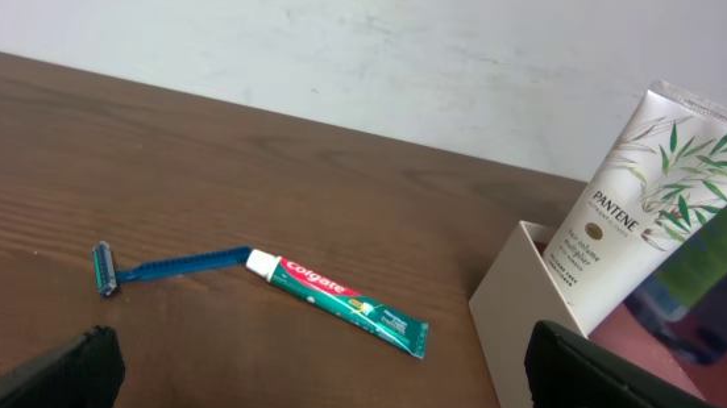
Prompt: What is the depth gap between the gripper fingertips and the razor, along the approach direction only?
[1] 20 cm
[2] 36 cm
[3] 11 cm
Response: 1

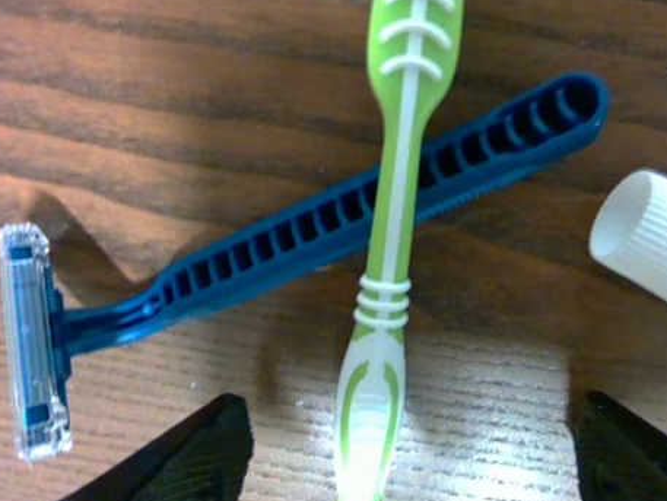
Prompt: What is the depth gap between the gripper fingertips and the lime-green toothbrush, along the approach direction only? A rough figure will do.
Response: 1 cm

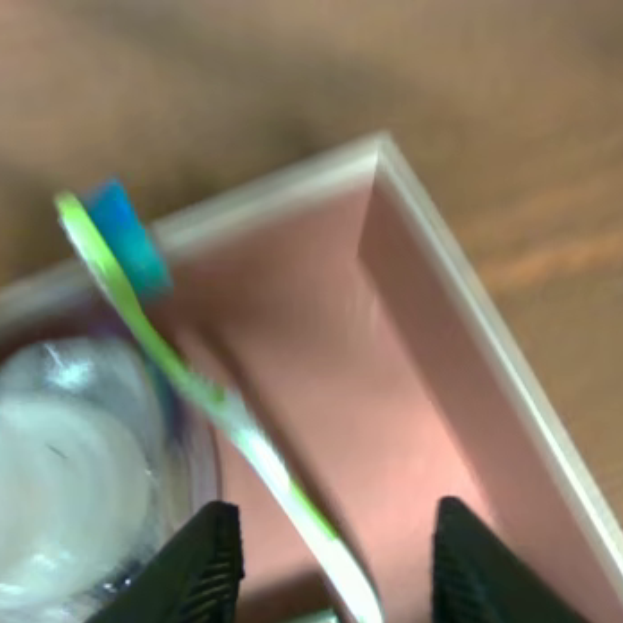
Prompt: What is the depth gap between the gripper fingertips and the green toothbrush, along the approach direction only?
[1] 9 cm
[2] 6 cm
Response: 1

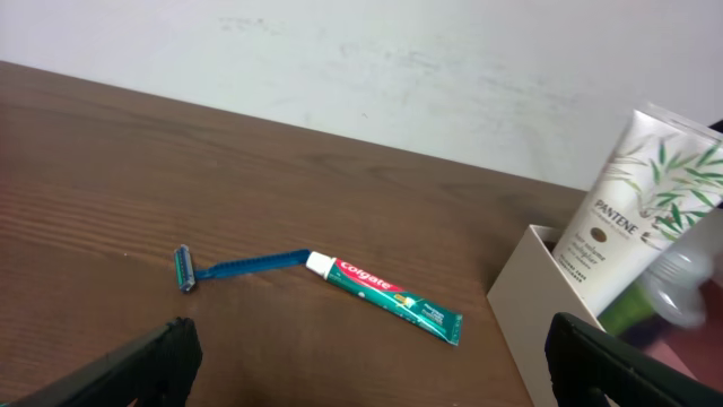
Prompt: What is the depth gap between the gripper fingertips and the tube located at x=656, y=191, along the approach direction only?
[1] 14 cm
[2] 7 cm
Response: 1

